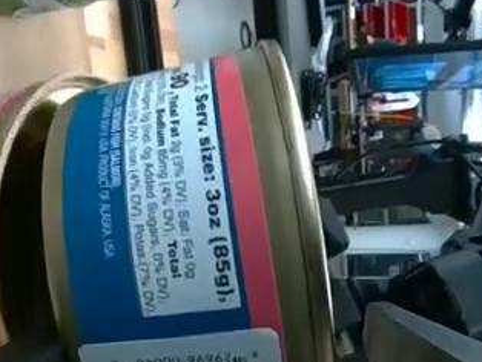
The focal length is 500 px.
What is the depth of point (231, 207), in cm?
8.1
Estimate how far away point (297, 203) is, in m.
0.080
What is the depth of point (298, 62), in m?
0.974
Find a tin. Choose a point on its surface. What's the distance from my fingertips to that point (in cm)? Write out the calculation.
Where the fingertips would meet: pixel (234, 323), depth ≈ 11.0 cm
Tin: pixel (181, 215), depth ≈ 8.2 cm
Forward = object depth − fingertip depth = 8.2 − 11.0 = -2.8 cm
Right of the fingertips ≈ -1.1 cm
Down from the fingertips ≈ -2.2 cm
Total distance = √(forward² + right² + down²) = √((-2.8)² + (-1.1)² + (-2.2)²) = 3.7 cm
